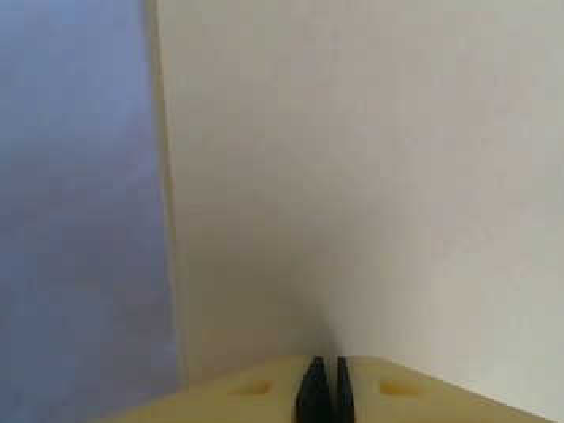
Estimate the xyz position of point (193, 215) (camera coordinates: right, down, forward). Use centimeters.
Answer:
(-1.2, 0.0, 8.6)

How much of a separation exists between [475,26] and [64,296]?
7.2cm

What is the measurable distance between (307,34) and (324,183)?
0.02m

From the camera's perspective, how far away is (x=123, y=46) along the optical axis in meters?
0.08

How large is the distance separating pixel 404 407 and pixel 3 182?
0.06 m

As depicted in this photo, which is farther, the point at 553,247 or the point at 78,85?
the point at 553,247

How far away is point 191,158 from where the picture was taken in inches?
3.35

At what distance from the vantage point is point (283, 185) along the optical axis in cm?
9.0

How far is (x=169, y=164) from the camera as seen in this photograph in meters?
0.09

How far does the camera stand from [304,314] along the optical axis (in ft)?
0.31

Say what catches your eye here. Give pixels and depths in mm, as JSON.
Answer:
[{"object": "paper", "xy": [456, 72], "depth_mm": 95}]

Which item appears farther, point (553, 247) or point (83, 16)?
point (553, 247)

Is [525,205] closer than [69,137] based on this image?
No

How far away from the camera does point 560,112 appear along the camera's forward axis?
10.2 cm

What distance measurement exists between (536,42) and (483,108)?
0.01m

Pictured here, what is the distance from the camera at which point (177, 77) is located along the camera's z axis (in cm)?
8.3

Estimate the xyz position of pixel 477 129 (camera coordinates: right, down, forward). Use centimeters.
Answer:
(3.1, -1.3, 9.8)

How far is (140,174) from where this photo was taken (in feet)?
0.28
